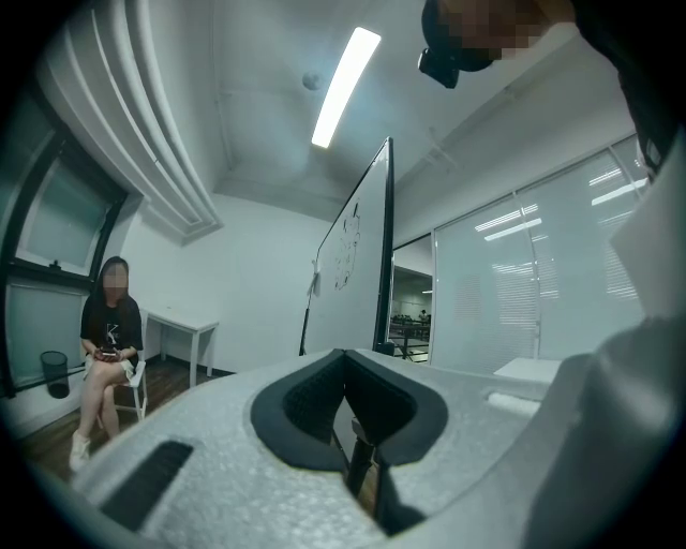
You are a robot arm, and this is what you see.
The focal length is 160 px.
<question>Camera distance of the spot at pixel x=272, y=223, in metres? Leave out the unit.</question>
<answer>2.244</answer>
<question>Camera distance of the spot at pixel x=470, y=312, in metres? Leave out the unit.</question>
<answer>1.376</answer>
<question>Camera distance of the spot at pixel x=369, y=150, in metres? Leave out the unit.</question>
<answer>2.043</answer>
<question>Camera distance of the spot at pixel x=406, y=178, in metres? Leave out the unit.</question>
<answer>2.617</answer>
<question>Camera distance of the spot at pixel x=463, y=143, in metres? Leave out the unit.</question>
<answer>1.639</answer>
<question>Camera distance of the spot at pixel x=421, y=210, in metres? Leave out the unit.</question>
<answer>2.349</answer>
